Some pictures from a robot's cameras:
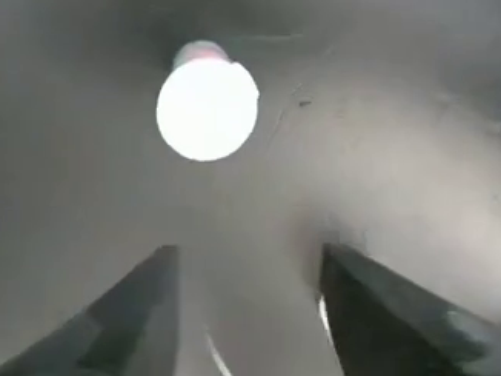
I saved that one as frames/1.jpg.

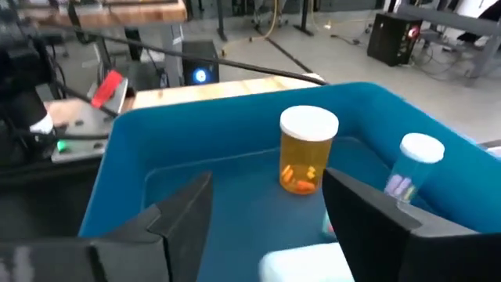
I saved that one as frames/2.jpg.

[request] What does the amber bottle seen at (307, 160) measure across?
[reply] 3.9 cm
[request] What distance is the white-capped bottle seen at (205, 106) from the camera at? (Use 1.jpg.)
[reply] 12.7 cm
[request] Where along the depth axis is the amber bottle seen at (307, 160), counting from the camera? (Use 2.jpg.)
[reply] 20.4 cm
